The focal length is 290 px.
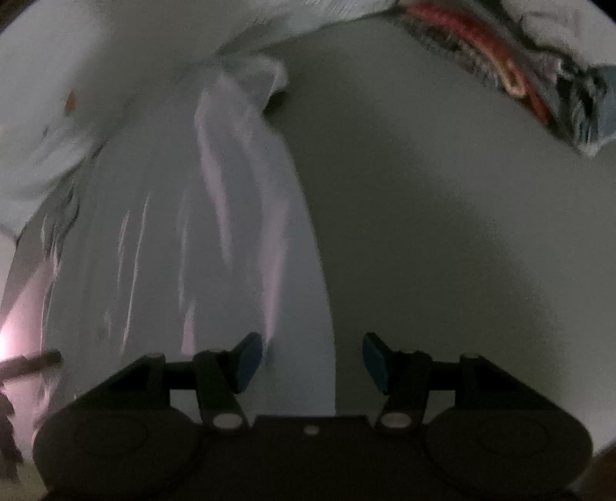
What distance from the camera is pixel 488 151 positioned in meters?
0.18

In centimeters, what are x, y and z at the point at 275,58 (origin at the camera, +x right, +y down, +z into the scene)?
(-5.6, -31.7, 34.5)

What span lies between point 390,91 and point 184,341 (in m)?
0.29

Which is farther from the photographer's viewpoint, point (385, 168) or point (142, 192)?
point (142, 192)

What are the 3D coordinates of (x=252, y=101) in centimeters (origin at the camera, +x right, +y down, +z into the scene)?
(-7.1, -19.7, 29.2)

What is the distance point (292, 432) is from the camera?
5.2cm

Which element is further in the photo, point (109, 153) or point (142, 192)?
point (109, 153)

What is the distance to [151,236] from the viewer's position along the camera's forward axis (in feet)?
0.81

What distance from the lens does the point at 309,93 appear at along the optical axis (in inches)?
10.72

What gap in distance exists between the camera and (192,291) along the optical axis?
206mm

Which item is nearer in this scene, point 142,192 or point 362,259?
point 362,259

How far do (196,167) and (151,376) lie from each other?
0.25m

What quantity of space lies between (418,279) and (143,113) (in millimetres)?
548

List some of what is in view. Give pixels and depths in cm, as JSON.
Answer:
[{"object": "pale garment", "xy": [216, 239], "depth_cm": 21.9}]

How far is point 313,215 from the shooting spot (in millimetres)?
202

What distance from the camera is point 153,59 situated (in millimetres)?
372

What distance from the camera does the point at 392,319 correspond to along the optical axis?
0.508 ft

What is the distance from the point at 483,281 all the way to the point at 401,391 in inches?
4.36
